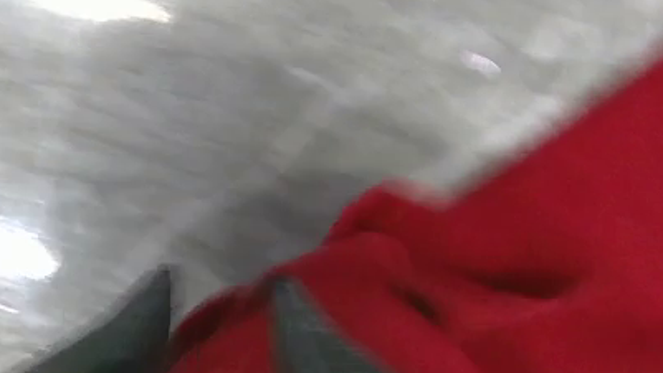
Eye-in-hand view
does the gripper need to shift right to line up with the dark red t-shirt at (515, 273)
yes
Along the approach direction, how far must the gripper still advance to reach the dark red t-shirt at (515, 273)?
approx. 6.2 centimetres
